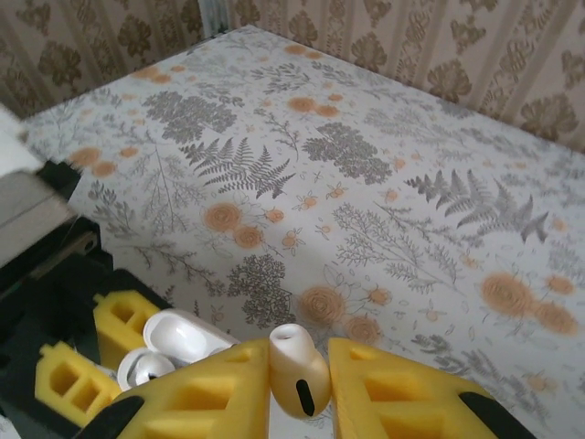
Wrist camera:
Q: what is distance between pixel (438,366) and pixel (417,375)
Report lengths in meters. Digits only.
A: 0.253
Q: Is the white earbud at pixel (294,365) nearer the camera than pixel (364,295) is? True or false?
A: True
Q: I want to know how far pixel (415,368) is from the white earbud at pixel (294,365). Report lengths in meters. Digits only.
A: 0.028
